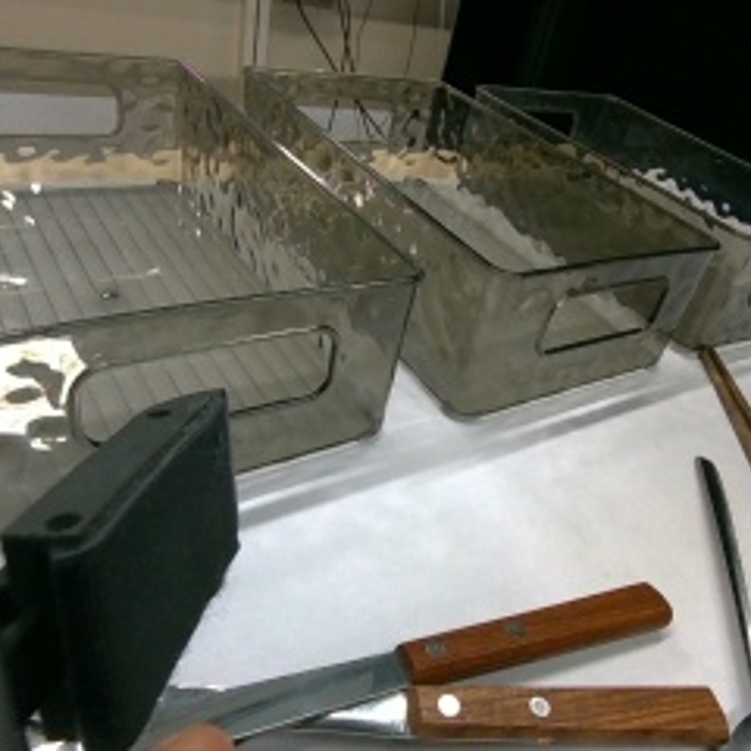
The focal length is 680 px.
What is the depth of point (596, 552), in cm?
26.0
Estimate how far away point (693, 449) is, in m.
0.331
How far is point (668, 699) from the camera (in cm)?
20.2
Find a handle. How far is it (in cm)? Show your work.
Pixel: (505, 643)
Opposite edges: (529, 611), (541, 659)
Span in the image = sqrt((541 - 529)**2 + (659 - 611)**2) = 49 px
Real span ~ 1.5 cm
Distance = focal length * real span / span in the image = 680 * 1.5 / 49 = 20.8 cm
